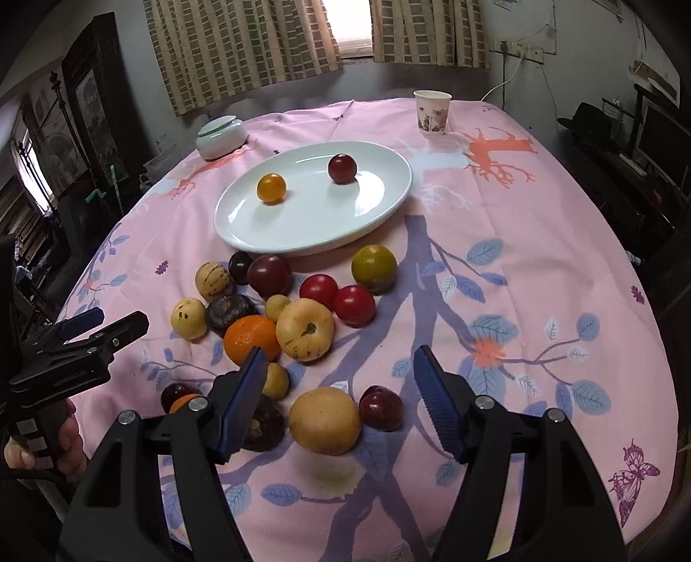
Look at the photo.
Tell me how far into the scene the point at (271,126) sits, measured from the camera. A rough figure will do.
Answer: approximately 61 centimeters
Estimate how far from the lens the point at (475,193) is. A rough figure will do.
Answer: approximately 29 centimeters
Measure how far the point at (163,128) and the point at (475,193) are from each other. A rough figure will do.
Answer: approximately 177 centimeters
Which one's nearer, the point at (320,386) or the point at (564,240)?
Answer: the point at (320,386)
